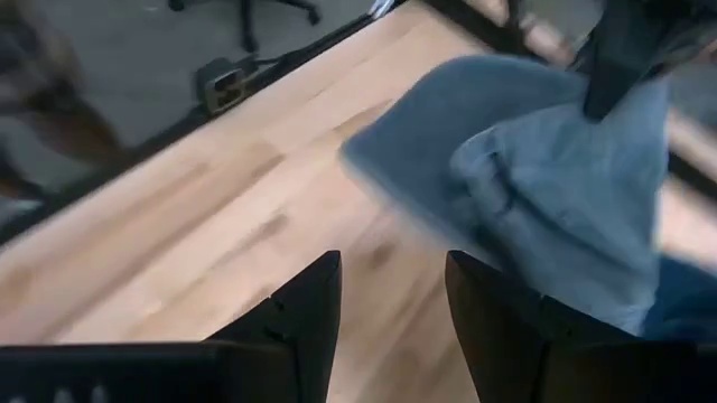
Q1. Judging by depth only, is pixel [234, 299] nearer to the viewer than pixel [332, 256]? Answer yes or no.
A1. No

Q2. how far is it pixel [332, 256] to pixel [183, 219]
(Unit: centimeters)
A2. Approx. 31.2 centimetres

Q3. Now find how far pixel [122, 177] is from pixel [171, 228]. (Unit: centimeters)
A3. Approx. 7.8 centimetres

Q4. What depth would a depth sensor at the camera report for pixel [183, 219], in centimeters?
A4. Approx. 36.0 centimetres

